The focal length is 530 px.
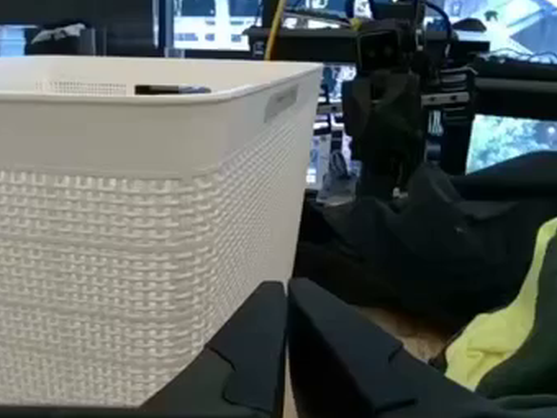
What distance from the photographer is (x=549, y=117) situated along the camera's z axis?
1006 millimetres

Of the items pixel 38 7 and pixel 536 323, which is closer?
pixel 536 323

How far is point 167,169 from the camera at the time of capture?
0.168 metres

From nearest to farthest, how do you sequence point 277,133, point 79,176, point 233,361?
1. point 233,361
2. point 79,176
3. point 277,133

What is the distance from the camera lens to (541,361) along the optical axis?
0.283m

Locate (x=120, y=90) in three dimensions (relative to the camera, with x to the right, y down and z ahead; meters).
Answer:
(-0.158, -0.117, 0.513)

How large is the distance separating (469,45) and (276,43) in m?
0.409

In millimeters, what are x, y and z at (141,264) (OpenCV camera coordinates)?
(-48, 19, 179)

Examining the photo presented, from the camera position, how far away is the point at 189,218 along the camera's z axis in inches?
6.96

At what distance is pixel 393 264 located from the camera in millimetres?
490

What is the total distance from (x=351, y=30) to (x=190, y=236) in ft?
3.537

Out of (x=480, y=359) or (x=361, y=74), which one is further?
(x=361, y=74)

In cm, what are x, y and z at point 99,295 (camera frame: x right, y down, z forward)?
(-6.5, 3.1, 18.5)

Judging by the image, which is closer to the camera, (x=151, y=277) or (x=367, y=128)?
(x=151, y=277)

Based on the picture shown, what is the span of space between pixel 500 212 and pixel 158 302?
0.370 meters

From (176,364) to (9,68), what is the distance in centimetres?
39.5

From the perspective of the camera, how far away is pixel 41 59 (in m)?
0.511

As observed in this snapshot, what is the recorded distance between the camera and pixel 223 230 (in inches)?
7.76

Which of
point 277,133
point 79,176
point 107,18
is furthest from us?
point 107,18

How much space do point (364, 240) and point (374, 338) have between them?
427 mm

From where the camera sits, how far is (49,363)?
19.6 cm

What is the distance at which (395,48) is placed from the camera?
57.3cm

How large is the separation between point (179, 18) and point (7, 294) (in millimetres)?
3292
